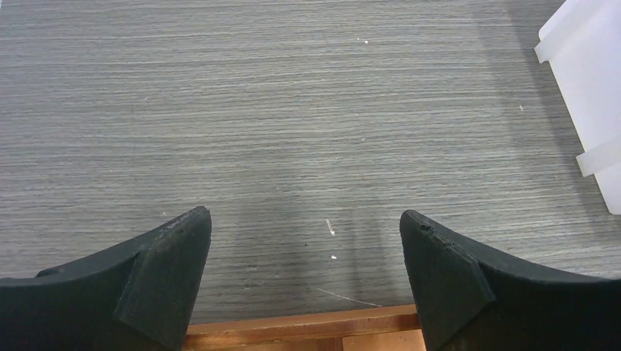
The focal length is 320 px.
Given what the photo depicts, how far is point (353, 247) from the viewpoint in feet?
0.606

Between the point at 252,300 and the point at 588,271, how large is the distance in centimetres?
19.4

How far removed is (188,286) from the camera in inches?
4.72

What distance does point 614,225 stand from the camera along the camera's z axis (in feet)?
0.628

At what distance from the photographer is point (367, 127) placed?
0.702 ft

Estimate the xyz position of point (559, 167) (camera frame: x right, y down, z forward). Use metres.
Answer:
(0.163, -0.007, 0.205)

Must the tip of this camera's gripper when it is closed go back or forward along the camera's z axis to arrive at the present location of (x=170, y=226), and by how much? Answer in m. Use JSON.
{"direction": "back", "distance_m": 0.031}

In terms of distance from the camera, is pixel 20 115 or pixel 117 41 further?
pixel 117 41

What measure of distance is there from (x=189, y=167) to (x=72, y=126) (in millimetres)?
88

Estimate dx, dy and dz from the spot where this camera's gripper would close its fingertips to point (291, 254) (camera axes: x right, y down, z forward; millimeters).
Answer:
(-9, 27, 33)

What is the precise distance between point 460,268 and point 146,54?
0.814 feet

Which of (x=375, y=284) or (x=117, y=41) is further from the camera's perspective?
(x=117, y=41)

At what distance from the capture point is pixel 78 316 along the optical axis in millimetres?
63

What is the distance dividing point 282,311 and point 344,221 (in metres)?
0.062

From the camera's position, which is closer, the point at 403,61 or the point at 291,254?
the point at 291,254

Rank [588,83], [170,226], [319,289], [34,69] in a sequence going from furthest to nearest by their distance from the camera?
[34,69]
[588,83]
[319,289]
[170,226]

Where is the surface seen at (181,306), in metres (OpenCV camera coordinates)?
(-0.047, 0.047, 0.114)

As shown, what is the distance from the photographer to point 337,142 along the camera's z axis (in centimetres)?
20.9

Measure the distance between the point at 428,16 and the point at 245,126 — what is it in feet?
0.564

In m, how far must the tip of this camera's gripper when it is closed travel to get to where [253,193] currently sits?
0.057

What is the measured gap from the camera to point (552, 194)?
7.81 inches

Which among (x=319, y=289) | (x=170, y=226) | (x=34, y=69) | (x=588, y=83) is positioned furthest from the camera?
(x=34, y=69)

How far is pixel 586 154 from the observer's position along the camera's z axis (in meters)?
0.199

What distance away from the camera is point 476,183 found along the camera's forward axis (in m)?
0.200

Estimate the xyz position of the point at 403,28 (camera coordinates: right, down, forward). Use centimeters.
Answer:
(7.3, -11.6, 24.6)

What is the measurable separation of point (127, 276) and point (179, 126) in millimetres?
150

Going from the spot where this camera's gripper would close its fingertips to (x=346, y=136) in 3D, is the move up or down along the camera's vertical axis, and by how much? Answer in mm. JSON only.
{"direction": "up", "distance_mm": 45}
